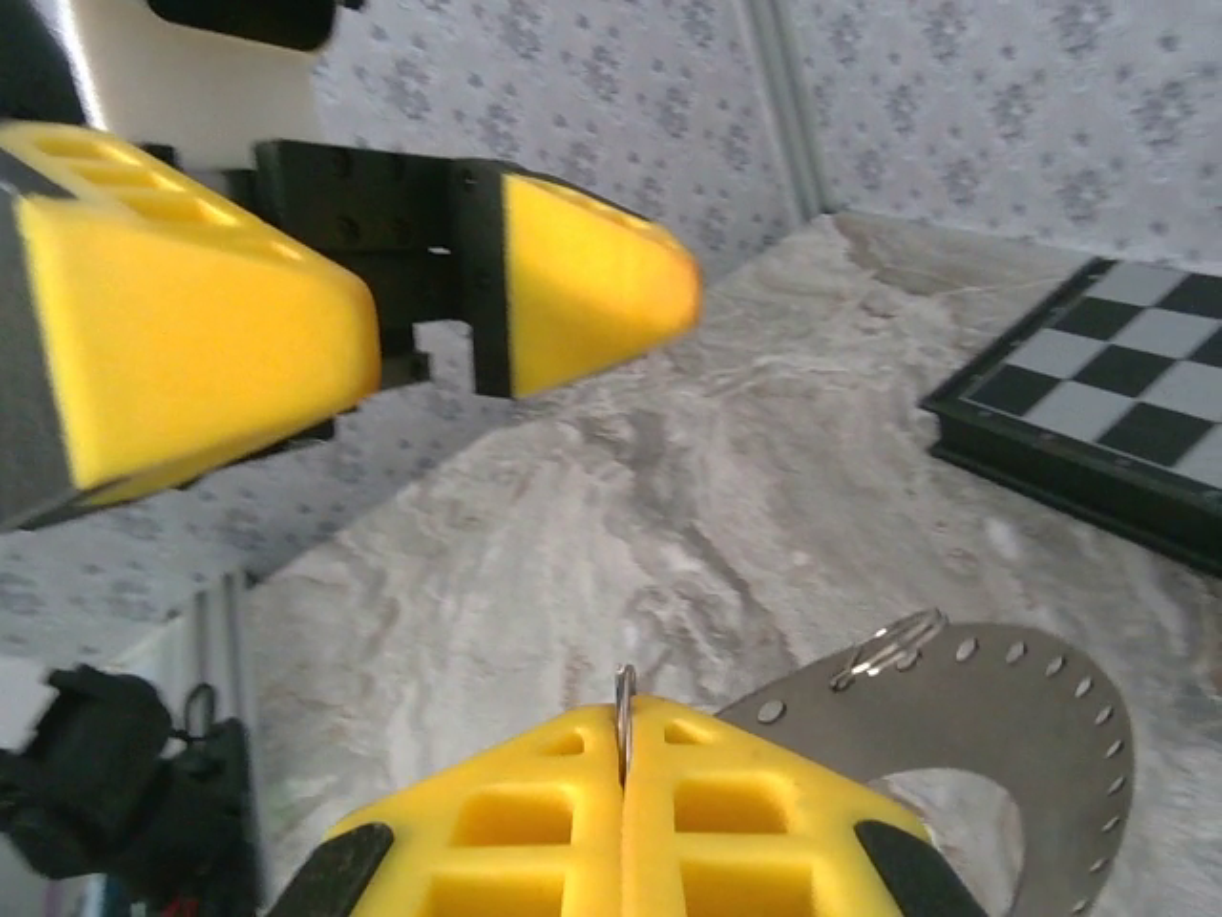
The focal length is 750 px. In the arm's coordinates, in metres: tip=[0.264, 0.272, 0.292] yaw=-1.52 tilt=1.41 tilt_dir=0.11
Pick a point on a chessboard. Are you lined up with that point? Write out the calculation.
Chessboard: pixel (1089, 409)
Going straight down, the gripper lands: below the picture
Offset right in the picture ≈ 0.201 m
Offset up in the picture ≈ 0.292 m
Picture right, in the arm's axes = (cos(yaw), sin(yaw)) = (cos(-1.52), sin(-1.52)) = (0.051, -0.999)
Picture up, in the arm's axes = (-sin(yaw), cos(yaw)) = (0.999, 0.051)
Move = offset right · picture right + offset up · picture up = 0.201 · (0.051, -0.999) + 0.292 · (0.999, 0.051) = (0.302, -0.186) m
Target = tip + move = (0.264, 0.272) + (0.302, -0.186) = (0.566, 0.086) m
Distance to move = √(0.302² + (-0.186)²) = 0.355 m
Lined up (within 0.02 m)? 0.355 ≥ 0.02, so no
